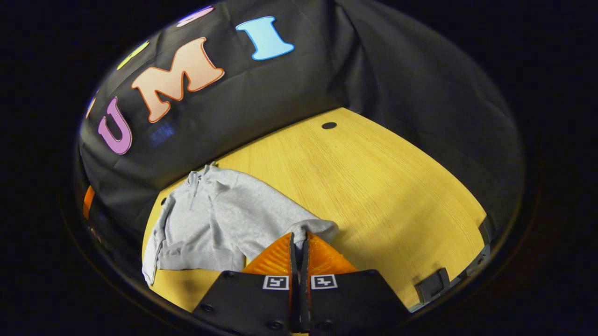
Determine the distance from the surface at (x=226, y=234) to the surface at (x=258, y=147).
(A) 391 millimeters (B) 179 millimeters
(A) 391 millimeters
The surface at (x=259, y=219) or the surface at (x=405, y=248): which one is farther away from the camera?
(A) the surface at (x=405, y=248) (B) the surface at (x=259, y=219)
(B) the surface at (x=259, y=219)
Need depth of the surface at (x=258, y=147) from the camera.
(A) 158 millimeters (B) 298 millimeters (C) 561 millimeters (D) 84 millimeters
(C) 561 millimeters
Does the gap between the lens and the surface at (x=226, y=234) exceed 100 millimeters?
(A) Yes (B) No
(A) Yes
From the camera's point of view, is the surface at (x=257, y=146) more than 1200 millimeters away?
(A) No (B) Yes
(A) No
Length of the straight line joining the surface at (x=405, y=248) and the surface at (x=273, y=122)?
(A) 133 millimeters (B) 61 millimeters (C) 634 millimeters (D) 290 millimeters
(C) 634 millimeters
